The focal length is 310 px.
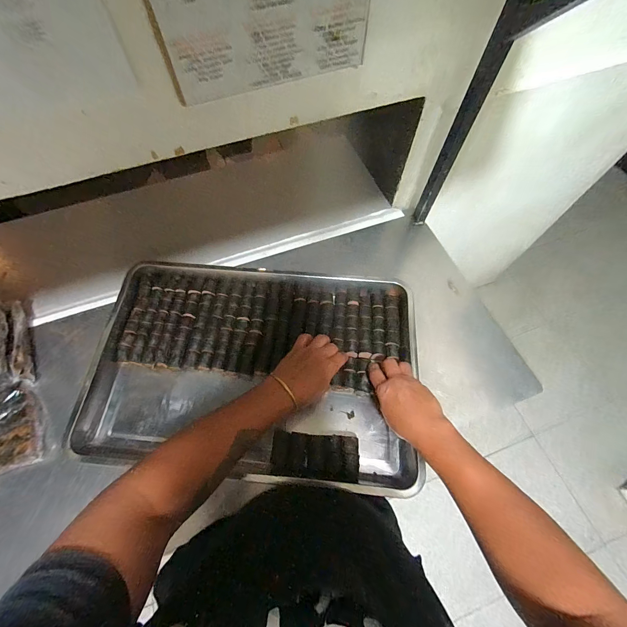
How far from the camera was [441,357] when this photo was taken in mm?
637

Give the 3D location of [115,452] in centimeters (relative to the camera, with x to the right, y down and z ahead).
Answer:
(-34.7, 24.5, 52.7)

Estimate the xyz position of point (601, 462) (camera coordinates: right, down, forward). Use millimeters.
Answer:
(1216, 636, 1365)

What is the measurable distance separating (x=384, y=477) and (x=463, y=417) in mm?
187

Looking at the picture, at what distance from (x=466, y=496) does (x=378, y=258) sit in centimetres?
63.2

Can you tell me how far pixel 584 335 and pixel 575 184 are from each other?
89.2cm

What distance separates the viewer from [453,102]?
597 mm

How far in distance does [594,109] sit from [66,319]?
1.296m

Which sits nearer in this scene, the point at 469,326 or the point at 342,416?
the point at 342,416

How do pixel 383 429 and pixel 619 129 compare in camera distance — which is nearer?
pixel 383 429

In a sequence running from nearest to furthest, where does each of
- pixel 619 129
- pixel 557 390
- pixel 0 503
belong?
pixel 0 503
pixel 619 129
pixel 557 390

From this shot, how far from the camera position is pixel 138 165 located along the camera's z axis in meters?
0.481

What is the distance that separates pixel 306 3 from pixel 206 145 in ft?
0.746

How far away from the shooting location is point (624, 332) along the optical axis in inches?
60.41

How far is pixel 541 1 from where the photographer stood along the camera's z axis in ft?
1.345

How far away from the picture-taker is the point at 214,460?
356 mm

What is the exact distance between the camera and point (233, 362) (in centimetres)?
59.1

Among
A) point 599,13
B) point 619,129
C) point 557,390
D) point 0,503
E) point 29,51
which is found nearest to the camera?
point 29,51

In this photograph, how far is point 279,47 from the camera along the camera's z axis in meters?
0.418

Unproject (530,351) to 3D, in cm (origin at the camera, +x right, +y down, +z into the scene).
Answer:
(108.3, 19.7, 160.7)

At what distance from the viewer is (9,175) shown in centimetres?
43.2

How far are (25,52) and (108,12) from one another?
0.108 meters

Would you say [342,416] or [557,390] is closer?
[342,416]
